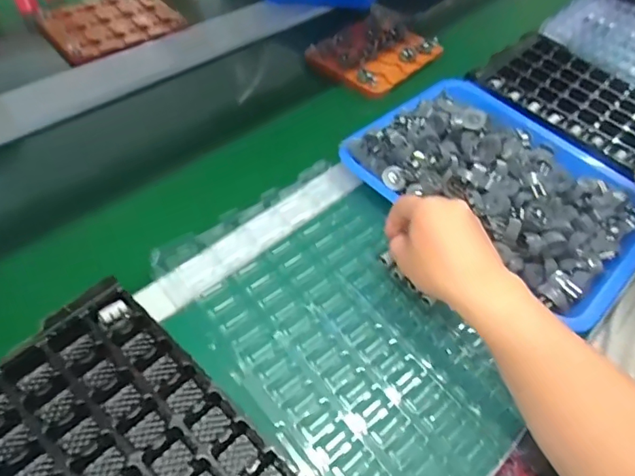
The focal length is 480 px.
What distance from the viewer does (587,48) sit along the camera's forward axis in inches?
32.77

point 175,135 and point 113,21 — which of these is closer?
point 113,21

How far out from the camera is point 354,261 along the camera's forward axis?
1.682 ft

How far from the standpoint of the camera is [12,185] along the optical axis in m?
1.29

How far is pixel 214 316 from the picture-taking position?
453 millimetres

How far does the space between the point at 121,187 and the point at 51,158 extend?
0.19 m

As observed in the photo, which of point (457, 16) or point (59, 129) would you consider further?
point (457, 16)

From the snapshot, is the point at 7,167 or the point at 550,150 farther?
the point at 7,167

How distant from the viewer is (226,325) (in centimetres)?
45.1

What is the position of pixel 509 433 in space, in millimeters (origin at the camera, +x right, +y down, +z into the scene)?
(167, 170, 423)

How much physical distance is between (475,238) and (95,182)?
4.027 feet

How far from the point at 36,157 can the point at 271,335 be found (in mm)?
1138

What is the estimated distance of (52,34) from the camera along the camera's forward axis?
0.72 meters

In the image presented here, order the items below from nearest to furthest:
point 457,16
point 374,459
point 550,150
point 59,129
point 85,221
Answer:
point 374,459, point 550,150, point 59,129, point 85,221, point 457,16

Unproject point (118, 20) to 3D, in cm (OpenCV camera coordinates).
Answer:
(-32.1, -35.2, 77.7)

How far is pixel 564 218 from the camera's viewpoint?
20.30 inches

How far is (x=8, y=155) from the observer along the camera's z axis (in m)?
1.24

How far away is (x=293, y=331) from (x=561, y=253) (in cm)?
29.5

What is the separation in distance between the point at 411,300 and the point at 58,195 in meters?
1.21

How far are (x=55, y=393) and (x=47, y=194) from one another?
111.9 centimetres

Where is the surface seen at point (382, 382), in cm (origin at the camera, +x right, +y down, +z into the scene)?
(5.7, 12.6, 42.3)

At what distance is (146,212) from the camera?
1454 mm

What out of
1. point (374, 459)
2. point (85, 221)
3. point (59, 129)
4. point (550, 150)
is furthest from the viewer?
point (85, 221)
